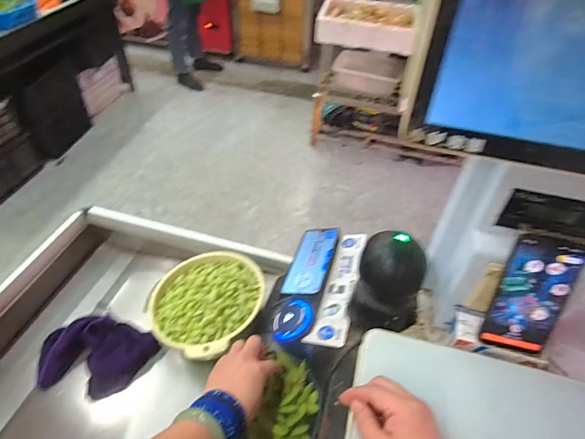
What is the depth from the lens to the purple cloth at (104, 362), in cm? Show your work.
Edge pixels: (40, 352), (158, 352)
Physical span parallel to the image plane ≈ 20.8 cm
Apparent span = 158 − 40 = 118 px
Focal length ≈ 390 px
Distance from the camera = focal length × physical span ÷ apparent span = 390 × 20.8 ÷ 118 = 68.7 cm
